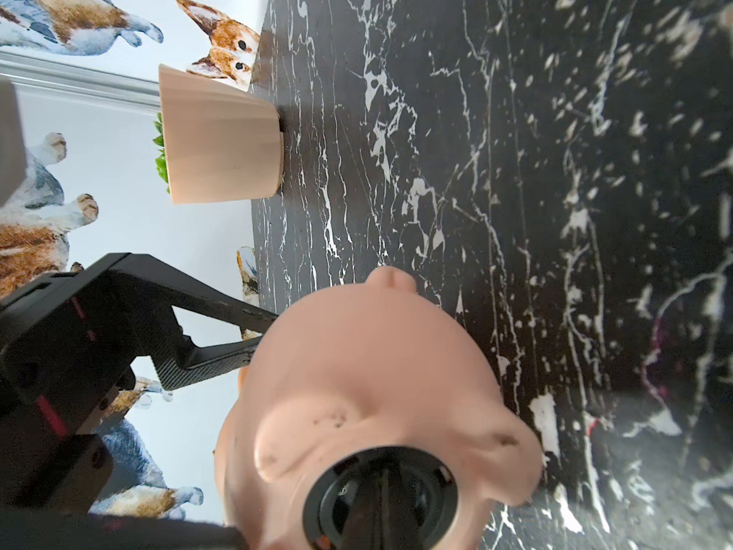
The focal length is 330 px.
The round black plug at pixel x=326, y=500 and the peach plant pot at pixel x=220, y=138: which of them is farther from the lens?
the peach plant pot
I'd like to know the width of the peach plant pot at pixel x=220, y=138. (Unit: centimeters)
approx. 12.0 cm
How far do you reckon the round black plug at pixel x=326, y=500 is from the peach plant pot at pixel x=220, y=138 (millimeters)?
approx. 367 mm
